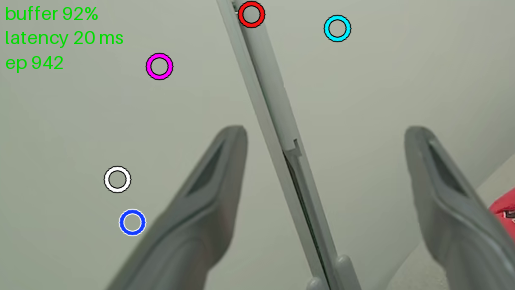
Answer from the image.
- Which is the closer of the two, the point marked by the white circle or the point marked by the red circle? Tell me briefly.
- It looks like the point marked by the white circle is nearer.
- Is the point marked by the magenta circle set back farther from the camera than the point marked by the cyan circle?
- no
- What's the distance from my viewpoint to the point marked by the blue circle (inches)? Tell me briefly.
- 25.2 inches or so.
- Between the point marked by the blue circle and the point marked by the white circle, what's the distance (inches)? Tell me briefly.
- Just about 2.6 inches.
